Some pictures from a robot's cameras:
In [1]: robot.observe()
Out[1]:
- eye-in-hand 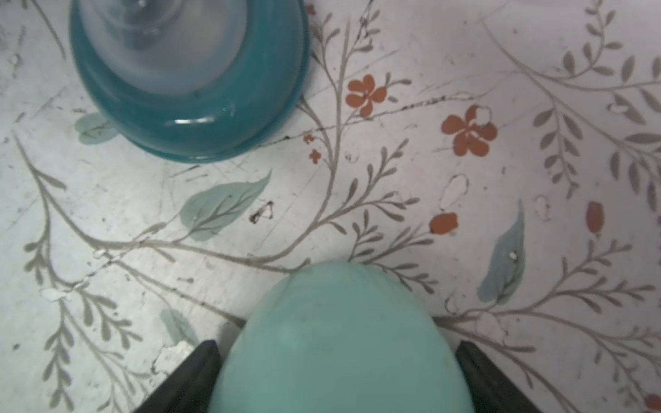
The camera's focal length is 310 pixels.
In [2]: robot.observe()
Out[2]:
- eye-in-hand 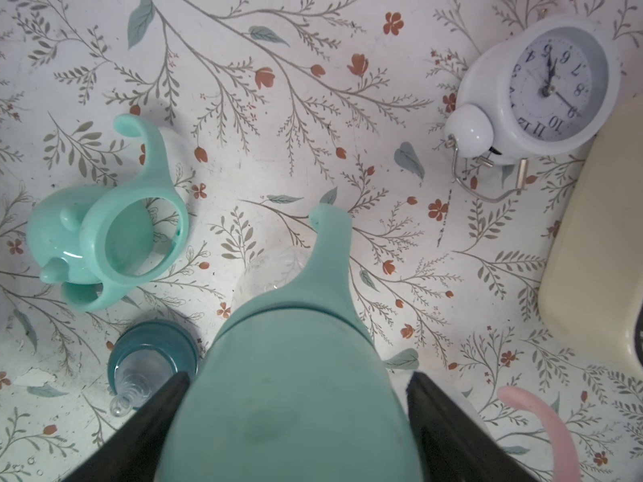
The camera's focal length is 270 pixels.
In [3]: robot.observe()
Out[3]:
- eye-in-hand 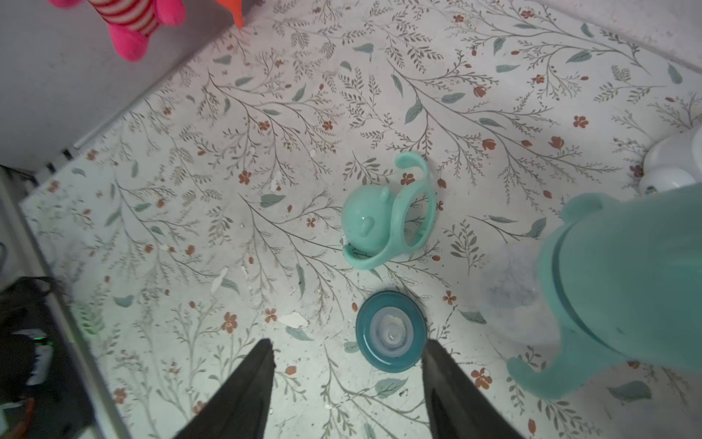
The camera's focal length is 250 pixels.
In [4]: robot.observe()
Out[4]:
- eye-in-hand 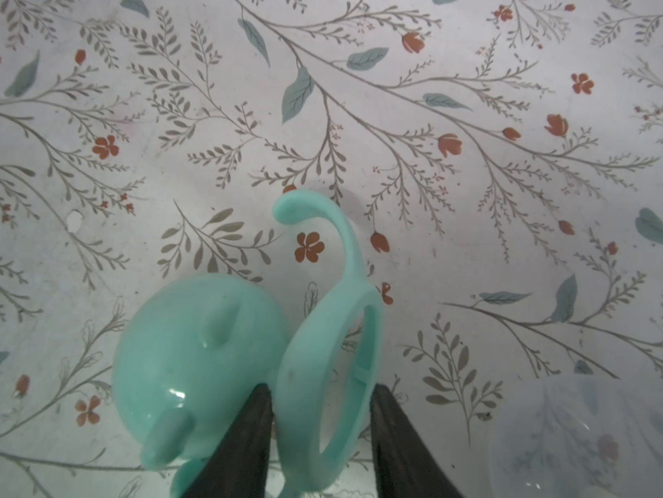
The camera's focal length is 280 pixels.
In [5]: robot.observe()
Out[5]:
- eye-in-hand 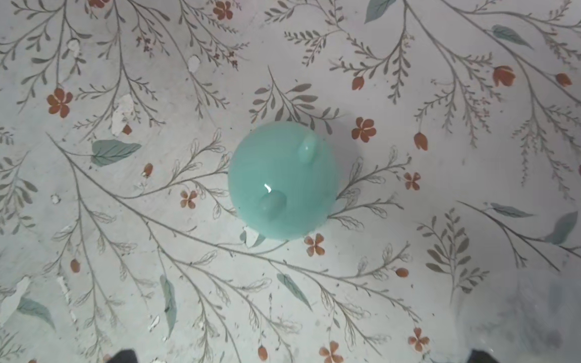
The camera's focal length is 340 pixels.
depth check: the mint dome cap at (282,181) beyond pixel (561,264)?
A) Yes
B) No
B
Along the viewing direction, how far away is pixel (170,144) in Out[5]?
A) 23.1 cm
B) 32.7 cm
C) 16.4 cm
A
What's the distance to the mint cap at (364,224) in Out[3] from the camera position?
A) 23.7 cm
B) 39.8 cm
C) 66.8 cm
A
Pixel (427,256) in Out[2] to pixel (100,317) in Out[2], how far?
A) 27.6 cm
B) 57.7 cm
A
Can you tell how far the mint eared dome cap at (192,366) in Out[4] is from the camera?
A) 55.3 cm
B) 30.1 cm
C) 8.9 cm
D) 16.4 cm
C
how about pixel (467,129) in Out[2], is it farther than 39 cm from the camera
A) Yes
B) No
B
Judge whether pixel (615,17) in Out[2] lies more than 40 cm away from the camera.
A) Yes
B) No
B
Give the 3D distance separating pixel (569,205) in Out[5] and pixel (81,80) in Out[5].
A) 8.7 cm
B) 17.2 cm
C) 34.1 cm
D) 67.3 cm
C
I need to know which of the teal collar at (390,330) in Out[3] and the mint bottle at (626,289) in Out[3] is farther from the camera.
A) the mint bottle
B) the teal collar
B
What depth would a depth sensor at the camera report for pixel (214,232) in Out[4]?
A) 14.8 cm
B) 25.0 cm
A
